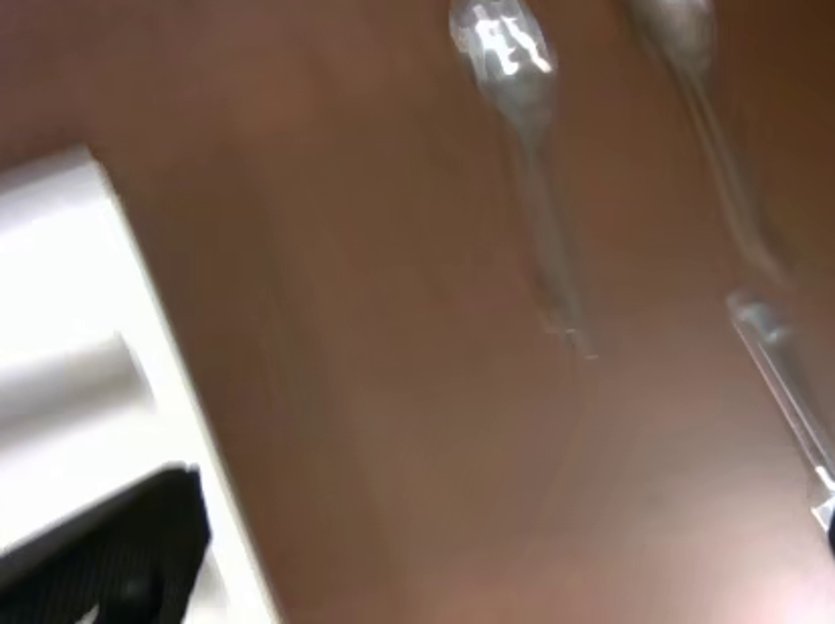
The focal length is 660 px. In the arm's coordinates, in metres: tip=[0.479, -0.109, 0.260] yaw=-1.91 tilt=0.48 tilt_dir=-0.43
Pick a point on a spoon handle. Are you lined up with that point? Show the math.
Spoon handle: at (740, 202)
Spot straight below the gripper: (491, 345)
Gap right in the picture ≈ 0.141 m
Gap up in the picture ≈ 0.081 m
Picture right, in the arm's axes = (cos(yaw), sin(yaw)) = (cos(-1.91), sin(-1.91)) = (-0.333, -0.943)
Picture up, in the arm's axes = (-sin(yaw), cos(yaw)) = (0.943, -0.333)
Move = gap right × picture right + gap up × picture up = 0.141 × (-0.333, -0.943) + 0.081 × (0.943, -0.333) = (0.029, -0.160) m
New position = tip + move = (0.479, -0.109) + (0.029, -0.160) = (0.508, -0.269) m
Distance to move = √(0.029² + (-0.160)²) = 0.163 m
Lined up (within 0.02 m)? 0.163 ≥ 0.02, so no
